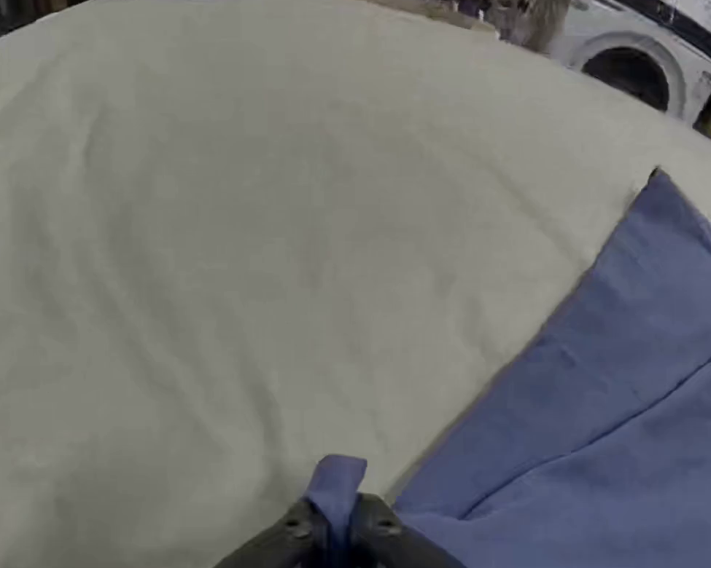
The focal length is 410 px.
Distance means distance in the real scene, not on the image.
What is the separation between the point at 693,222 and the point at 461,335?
29.4cm

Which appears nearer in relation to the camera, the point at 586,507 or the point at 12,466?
the point at 12,466

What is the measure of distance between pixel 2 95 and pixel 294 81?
29.7 centimetres

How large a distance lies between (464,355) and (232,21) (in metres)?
0.544

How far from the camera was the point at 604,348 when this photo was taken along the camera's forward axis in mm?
196

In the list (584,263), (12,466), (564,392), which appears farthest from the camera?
(584,263)

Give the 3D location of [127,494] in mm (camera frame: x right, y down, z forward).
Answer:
(-77, 71, 114)

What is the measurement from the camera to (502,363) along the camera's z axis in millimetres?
181

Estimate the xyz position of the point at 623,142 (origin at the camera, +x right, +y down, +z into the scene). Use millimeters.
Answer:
(358, -194, 465)

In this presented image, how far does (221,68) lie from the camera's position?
1.152 feet

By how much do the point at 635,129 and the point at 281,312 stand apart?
65.2cm

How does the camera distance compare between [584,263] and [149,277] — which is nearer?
[149,277]

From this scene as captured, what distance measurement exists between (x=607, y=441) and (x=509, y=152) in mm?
253

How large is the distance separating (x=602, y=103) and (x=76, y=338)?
30.38 inches

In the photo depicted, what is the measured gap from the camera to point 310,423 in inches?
5.76

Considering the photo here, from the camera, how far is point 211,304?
17.3 cm

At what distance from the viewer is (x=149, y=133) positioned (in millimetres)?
255

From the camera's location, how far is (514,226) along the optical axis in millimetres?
256

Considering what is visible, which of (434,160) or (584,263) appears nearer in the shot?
(584,263)

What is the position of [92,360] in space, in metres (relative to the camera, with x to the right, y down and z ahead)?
(-0.105, 0.030, 0.143)

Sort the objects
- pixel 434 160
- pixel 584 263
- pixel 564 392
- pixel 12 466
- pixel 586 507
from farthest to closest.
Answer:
pixel 434 160, pixel 584 263, pixel 564 392, pixel 586 507, pixel 12 466

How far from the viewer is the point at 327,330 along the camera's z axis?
17.5 cm

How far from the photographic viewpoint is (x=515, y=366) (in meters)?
0.178
